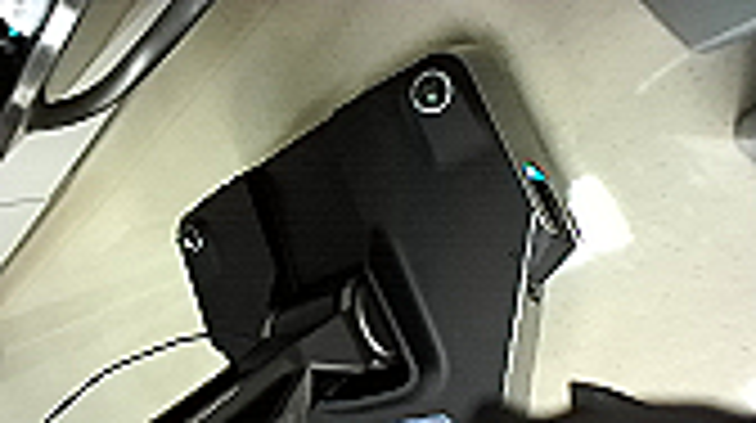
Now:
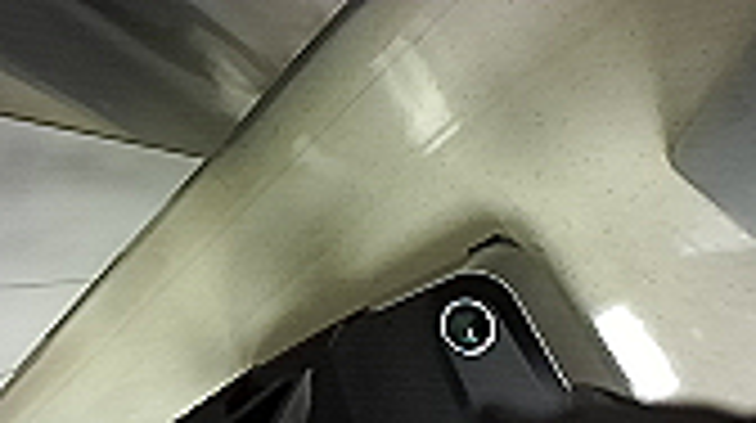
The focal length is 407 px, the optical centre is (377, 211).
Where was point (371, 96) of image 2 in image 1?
out of view
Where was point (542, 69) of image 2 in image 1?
out of view
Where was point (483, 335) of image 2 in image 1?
[443, 96]
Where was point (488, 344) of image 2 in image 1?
[447, 102]
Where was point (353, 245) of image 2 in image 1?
[345, 68]
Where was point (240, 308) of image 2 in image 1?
[247, 132]
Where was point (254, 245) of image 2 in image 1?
[255, 73]
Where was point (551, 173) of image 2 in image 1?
out of view
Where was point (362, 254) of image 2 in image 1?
[353, 76]
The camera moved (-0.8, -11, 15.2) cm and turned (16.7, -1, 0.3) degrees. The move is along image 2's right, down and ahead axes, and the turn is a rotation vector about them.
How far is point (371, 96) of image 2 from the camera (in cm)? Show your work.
Match in image 1: out of view, so can't triangulate
Depth: about 79.6 cm
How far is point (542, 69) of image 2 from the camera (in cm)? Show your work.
Match in image 1: out of view, so can't triangulate
Depth: about 67.4 cm
